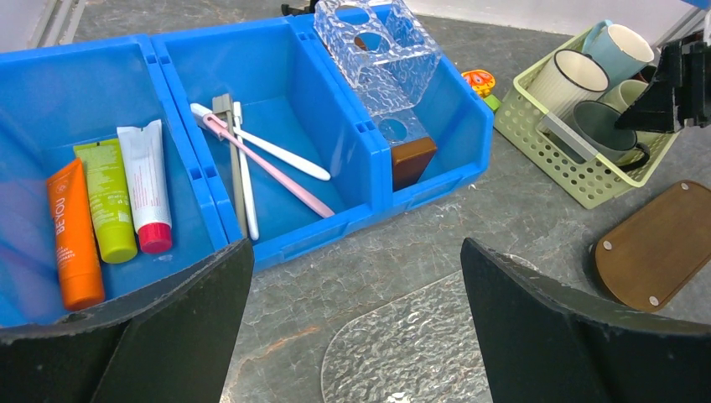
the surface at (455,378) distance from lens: 361 mm
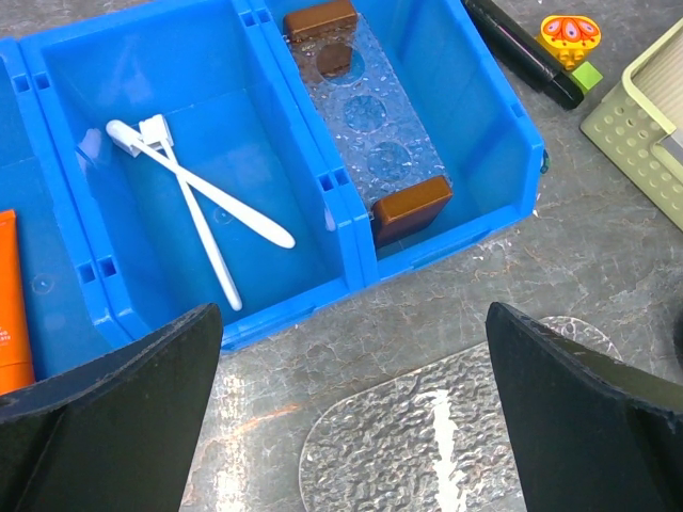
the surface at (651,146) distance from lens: 397 mm
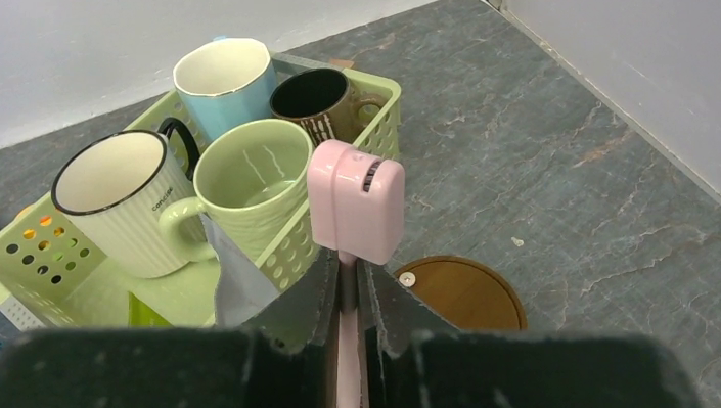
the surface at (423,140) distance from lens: 427 mm
